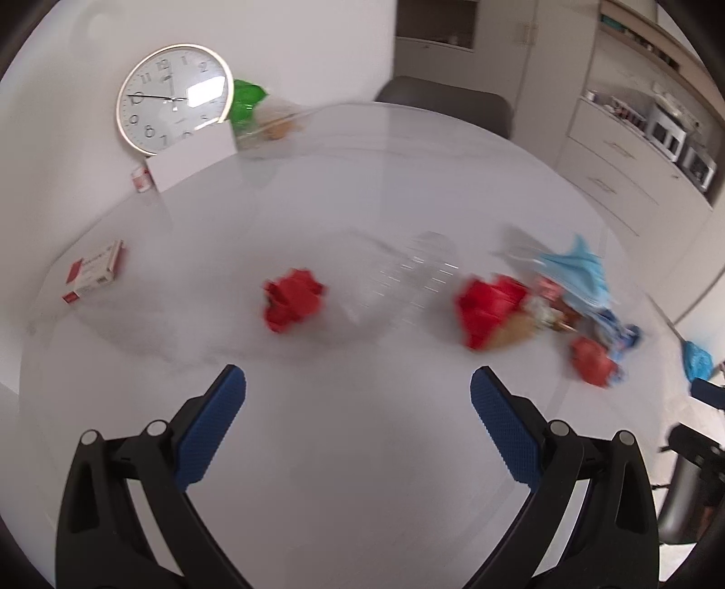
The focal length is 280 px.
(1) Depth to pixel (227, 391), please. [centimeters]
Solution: 9.4 centimeters.
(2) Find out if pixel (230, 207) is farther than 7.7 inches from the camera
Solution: Yep.
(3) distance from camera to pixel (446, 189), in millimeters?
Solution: 429 millimeters.
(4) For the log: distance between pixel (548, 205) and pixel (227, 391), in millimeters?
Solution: 583 millimeters.
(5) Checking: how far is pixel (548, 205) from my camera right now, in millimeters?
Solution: 432 millimeters.
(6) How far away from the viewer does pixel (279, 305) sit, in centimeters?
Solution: 24.9 centimeters.
